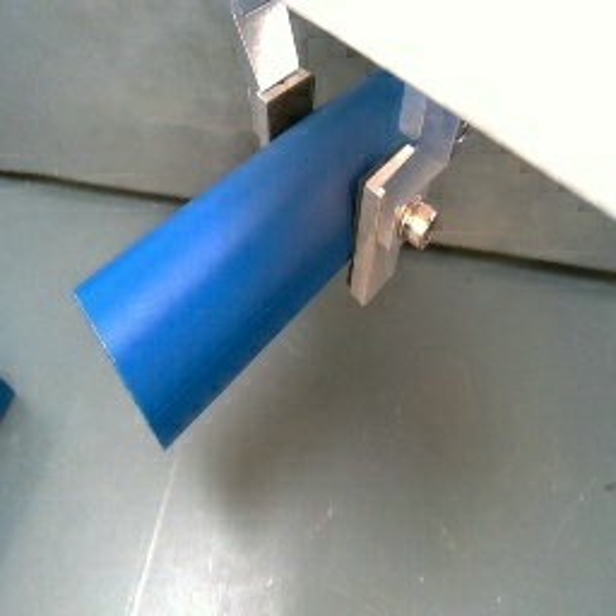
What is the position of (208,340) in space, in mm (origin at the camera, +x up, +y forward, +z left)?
(-6, 104, 26)

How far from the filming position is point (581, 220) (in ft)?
0.730

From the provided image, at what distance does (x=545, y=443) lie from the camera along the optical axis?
18.7cm

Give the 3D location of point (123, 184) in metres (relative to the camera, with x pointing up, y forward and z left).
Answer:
(0.066, 0.259, 0.122)

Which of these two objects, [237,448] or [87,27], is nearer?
[237,448]

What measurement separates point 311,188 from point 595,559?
0.566 ft

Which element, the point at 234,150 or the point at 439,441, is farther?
the point at 234,150

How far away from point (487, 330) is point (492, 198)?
0.061 metres

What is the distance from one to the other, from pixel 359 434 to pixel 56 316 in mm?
182

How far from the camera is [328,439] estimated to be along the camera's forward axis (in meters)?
0.188

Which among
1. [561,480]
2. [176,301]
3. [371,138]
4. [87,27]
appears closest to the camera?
[176,301]

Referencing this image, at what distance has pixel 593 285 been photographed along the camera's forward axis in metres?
0.232

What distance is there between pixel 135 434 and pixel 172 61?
0.175 meters

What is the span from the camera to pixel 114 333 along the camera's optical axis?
91mm

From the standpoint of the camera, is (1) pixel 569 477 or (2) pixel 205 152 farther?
(2) pixel 205 152

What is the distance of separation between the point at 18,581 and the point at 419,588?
0.561 ft

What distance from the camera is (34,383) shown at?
7.92 inches

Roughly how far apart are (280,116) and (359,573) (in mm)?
147

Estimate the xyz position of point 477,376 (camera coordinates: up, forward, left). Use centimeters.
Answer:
(-2.7, 20.4, -9.6)

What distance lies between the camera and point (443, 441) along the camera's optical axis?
0.187 metres

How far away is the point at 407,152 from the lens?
0.401 feet

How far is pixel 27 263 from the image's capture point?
0.239m

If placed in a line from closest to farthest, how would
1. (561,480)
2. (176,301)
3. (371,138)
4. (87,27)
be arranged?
(176,301), (371,138), (561,480), (87,27)
